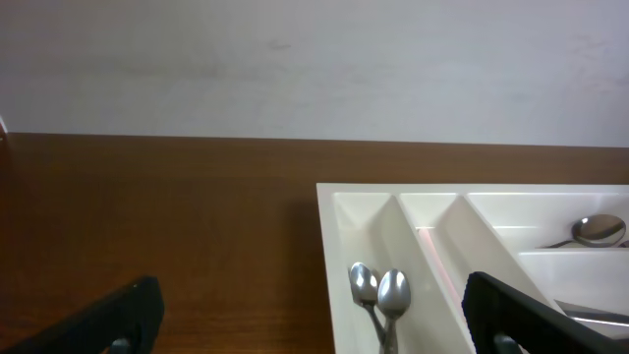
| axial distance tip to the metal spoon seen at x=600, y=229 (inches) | 9.5 |
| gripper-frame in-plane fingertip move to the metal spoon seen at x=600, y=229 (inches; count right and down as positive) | 13.4, 5.9 |
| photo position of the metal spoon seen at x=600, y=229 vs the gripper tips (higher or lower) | higher |
